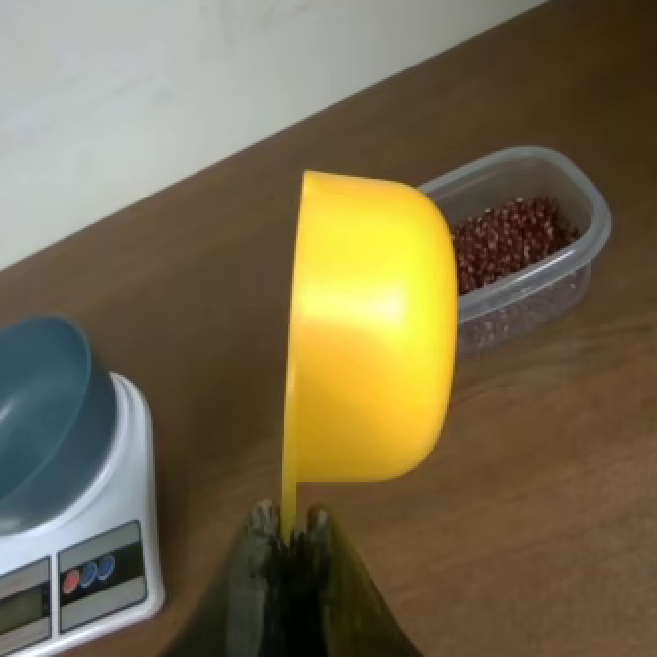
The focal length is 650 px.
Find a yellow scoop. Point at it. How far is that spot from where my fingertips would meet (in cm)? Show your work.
Where the fingertips would meet: pixel (298, 534), depth ≈ 9.5 cm
Yellow scoop: pixel (374, 266), depth ≈ 10.0 cm
Forward = object depth - fingertip depth = 10.0 - 9.5 = 0.5 cm
Right of the fingertips ≈ 1.2 cm
Down from the fingertips ≈ -4.0 cm
Straight-line distance = sqrt(forward^2 + right^2 + down^2) = sqrt(0.5^2 + 1.2^2 + (-4.0)^2) = 4.2 cm
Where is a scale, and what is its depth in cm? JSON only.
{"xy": [64, 584], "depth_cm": 43.7}
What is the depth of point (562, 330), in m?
0.432
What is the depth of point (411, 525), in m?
0.390
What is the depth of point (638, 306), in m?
0.422
